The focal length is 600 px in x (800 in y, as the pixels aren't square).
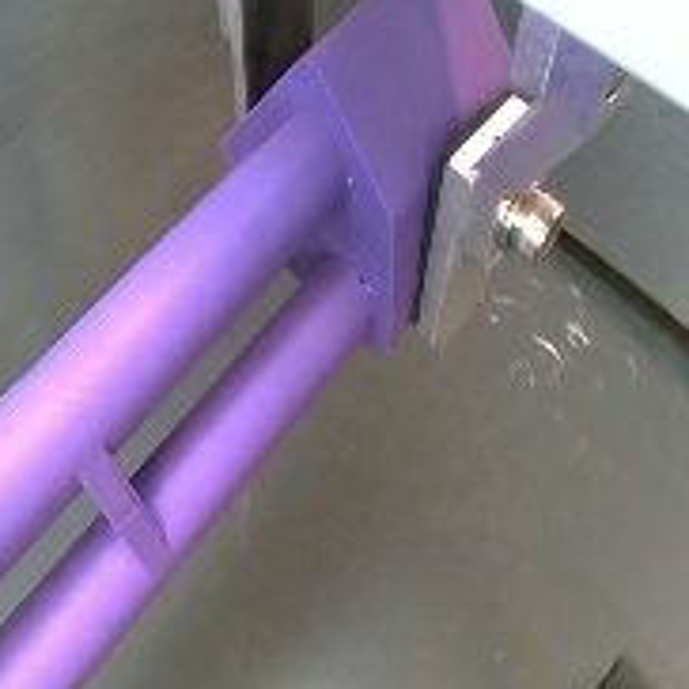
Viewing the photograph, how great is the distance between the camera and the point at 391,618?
0.212 meters

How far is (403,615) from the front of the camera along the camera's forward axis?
8.36 inches

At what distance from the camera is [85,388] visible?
0.310 feet

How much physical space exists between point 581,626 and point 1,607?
0.209 m

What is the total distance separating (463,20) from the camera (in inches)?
4.95

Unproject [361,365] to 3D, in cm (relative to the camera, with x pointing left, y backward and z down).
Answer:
(-0.7, -26.0, 0.7)

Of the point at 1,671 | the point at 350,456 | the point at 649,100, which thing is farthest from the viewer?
the point at 649,100

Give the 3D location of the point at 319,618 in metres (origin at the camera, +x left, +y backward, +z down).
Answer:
(0.009, -0.212, 0.073)

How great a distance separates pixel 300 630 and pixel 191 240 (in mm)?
139

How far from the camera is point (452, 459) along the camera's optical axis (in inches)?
9.44

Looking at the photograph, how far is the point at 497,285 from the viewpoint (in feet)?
0.915

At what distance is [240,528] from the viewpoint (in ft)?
0.743

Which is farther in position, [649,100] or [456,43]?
[649,100]

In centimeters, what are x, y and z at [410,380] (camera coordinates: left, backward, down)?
(-2.8, -25.6, 1.1)

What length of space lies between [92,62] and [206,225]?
0.181 metres

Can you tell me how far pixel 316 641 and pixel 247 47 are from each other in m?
0.148

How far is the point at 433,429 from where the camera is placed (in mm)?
246

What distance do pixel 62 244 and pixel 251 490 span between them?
114 mm

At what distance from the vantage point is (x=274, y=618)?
0.694 feet

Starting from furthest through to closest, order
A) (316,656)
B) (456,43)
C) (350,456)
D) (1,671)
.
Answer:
(350,456) → (316,656) → (456,43) → (1,671)

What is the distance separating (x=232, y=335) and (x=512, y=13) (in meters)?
0.184

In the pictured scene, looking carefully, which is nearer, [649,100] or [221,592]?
[221,592]

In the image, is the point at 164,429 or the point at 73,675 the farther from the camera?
the point at 164,429
